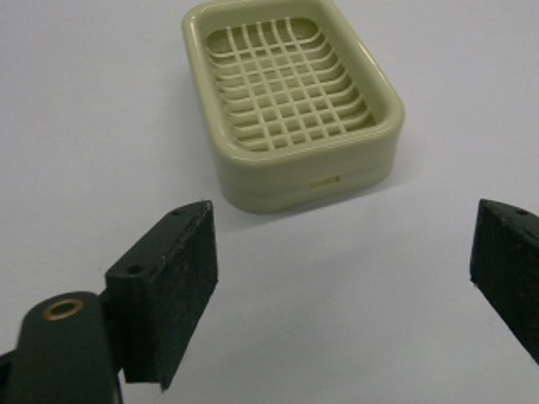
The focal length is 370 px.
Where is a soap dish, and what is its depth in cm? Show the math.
Location: (290, 96)
Edges: (206, 117), (381, 73)
Apparent span = sqrt((381 - 206)**2 + (117 - 73)**2) = 180 px
Real span ~ 8.3 cm
Distance from the camera = focal length * real span / apparent span = 370 * 8.3 / 180 = 17.1 cm
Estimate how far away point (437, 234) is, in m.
0.160
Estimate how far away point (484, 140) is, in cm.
19.2
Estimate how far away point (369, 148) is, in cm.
15.2
